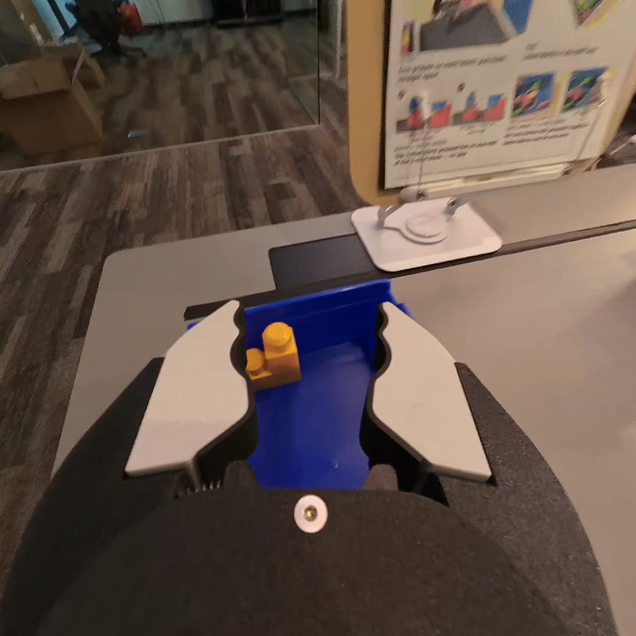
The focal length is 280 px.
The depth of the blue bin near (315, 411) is 317 mm.
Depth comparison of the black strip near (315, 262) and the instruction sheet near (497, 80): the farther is the black strip.
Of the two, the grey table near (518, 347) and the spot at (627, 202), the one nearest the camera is the grey table near (518, 347).
